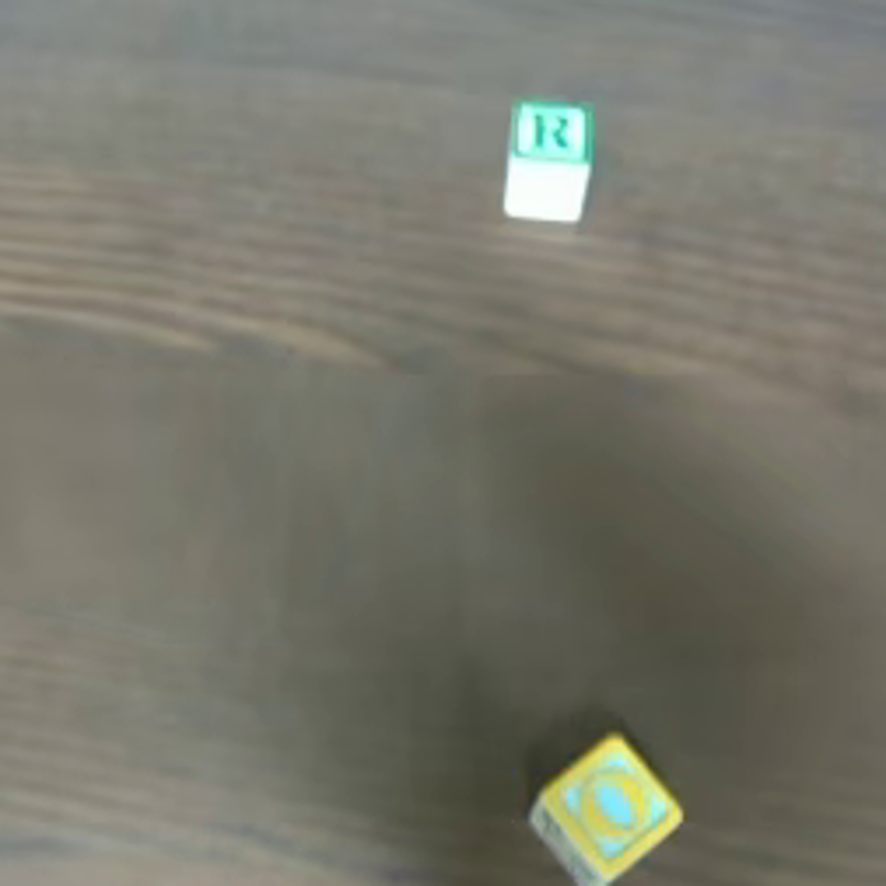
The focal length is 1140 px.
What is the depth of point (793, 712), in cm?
36.0
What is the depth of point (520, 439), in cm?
40.0
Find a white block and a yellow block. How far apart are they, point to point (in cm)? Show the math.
White block: pixel (551, 131), depth: about 41.9 cm
Yellow block: pixel (604, 814), depth: about 31.4 cm
Difference in the image plane: about 22.8 cm
Depth difference = 41.9 - 31.4 = 10.5 cm
Straight-line distance = sqrt(difference in the image plane^2 + depth difference^2) = sqrt(22.8^2 + 10.5^2) = 25.1 cm
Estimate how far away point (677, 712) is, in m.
0.360
